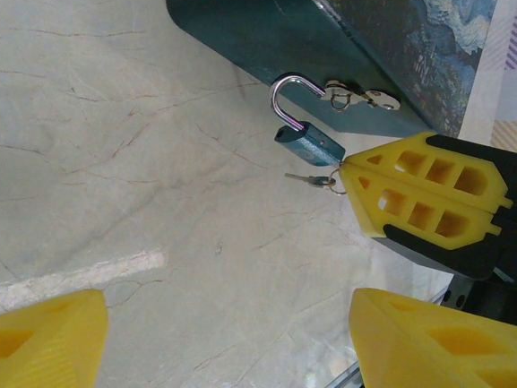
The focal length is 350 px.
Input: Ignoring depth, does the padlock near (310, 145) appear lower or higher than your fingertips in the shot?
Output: higher
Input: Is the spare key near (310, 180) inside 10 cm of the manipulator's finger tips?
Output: no
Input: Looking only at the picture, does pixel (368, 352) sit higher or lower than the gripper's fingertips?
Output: lower
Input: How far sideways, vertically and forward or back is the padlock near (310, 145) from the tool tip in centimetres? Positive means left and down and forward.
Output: [-3.8, -1.5, 7.9]
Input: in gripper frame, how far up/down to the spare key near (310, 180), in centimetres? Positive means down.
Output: 3.7
